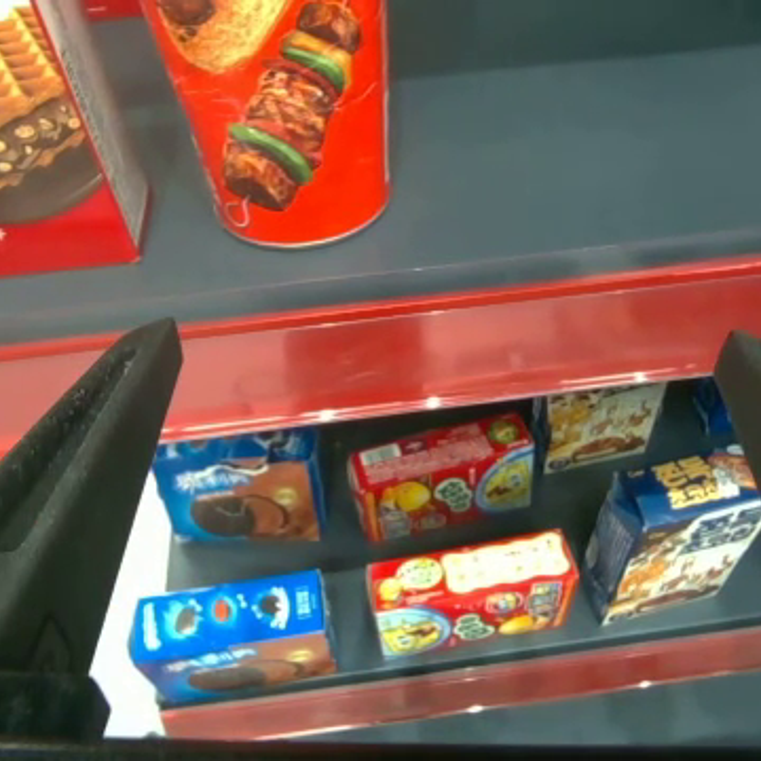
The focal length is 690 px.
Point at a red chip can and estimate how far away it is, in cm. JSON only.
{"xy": [277, 64], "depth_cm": 18.1}
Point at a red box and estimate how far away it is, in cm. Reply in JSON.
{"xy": [461, 595], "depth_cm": 45.6}
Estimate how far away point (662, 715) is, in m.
0.520
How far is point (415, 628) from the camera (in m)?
0.477
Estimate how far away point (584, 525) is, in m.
0.564
